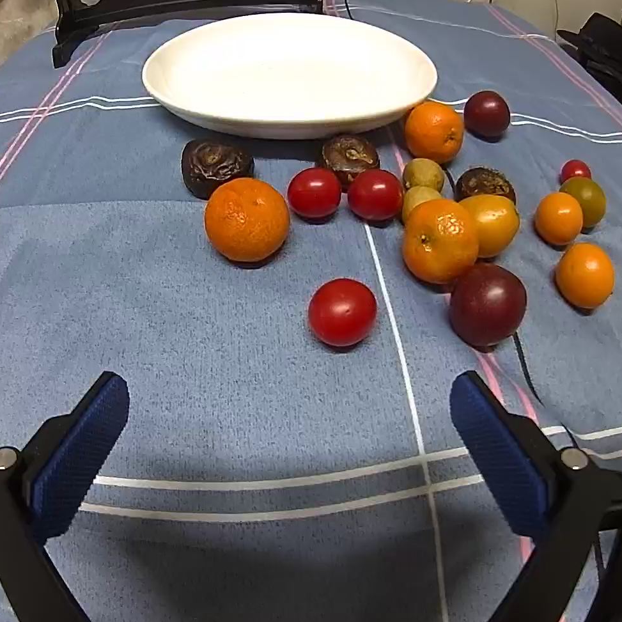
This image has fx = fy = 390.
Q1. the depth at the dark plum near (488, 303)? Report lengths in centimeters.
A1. 15.9 cm

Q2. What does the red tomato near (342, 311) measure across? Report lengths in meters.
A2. 0.030 m

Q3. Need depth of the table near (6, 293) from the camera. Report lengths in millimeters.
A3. 188 mm

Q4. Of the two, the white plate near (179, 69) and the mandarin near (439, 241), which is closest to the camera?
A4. The mandarin

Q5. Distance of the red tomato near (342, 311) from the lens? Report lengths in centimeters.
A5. 16.3 cm

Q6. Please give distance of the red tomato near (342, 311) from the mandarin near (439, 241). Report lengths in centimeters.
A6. 6.1 cm

